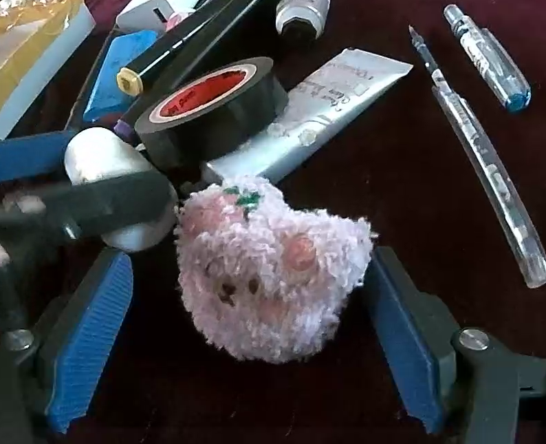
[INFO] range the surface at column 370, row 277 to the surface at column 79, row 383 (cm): 7.3
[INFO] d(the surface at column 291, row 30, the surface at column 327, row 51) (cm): 2.0
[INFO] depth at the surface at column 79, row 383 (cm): 7.8
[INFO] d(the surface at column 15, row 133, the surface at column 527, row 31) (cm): 31.0
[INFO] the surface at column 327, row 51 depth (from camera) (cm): 19.0
